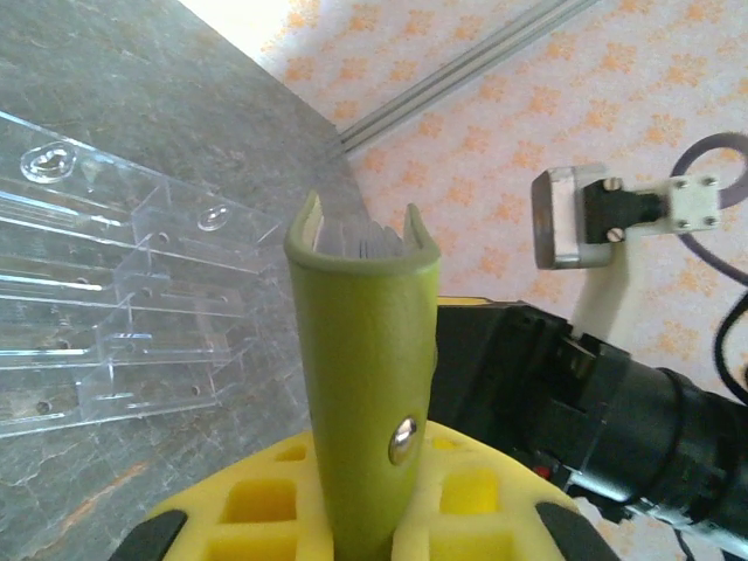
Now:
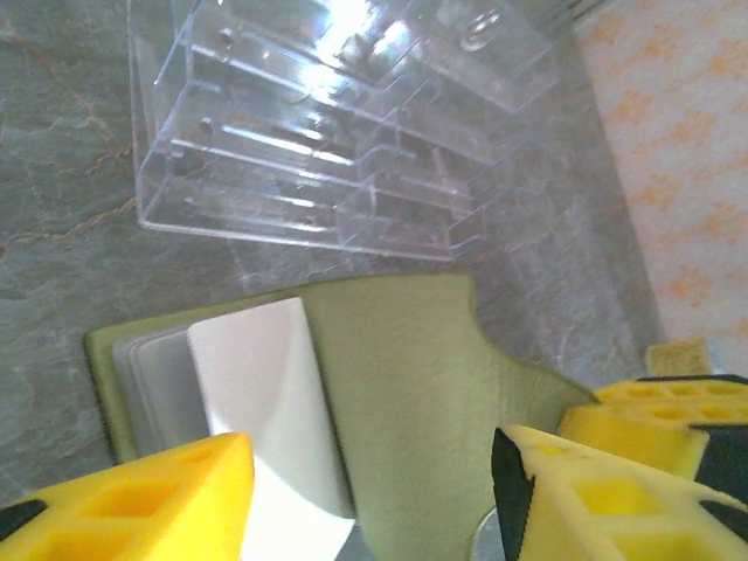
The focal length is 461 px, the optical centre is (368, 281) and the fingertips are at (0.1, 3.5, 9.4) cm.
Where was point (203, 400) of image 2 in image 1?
out of view
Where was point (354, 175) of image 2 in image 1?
[95, 356]
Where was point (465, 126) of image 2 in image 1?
[213, 288]
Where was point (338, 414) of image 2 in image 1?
out of view
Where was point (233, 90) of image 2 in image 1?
out of view
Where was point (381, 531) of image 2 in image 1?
out of view
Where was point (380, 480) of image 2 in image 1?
out of view
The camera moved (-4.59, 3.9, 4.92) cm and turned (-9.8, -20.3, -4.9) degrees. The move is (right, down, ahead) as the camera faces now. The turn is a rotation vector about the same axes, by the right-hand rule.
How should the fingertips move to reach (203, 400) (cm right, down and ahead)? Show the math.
Match in image 1: out of view, so can't triangulate
Estimated depth ≈ 13.8 cm
Right of the camera = (x − centre x) × depth ÷ focal length = (203 − 368) × 13.8 ÷ 461 = -4.9 cm
Down from the camera = (y − centre y) × depth ÷ focal length = (400 − 281) × 13.8 ÷ 461 = 3.6 cm
From the fingertips = (right, down, depth) − fingertips = (-4.9, 3.6, 13.8) − (0.1, 3.5, 9.4) = (-5.0, 0.1, 4.4) cm
Between the fingers? no
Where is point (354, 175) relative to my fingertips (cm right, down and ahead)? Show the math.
Match in image 1: (95, 356)
Lens distortion: small
Without the rotation = (95, 356) rotated by (9.8, 20.3, 4.9) degrees = (284, 258)
Disparity in y = 258 − 175 = 83 px
Pixels from centre = 258 − 281 = -23 px
Depth = (focal length × move down − pixels from centre × move ahead) ÷ disparity = (461 × 3.9 − (-23) × 4.92) ÷ 83 = (1797.9 − (-113.16)) ÷ 83 = 1911.06 ÷ 83 = 23.0 cm
Right of the camera = (x − centre x) × depth ÷ focal length = (354 − 368) × 23.0 ÷ 461 = -0.7 cm
Down from the camera = (y − centre y) × depth ÷ focal length = (175 − 281) × 23.0 ÷ 461 = -5.3 cm
From the fingertips = (right, down, depth) − fingertips = (-0.7, -5.3, 23.0) − (0.1, 3.5, 9.4) = (-0.8, -8.8, 13.6) cm
Between the fingers? no
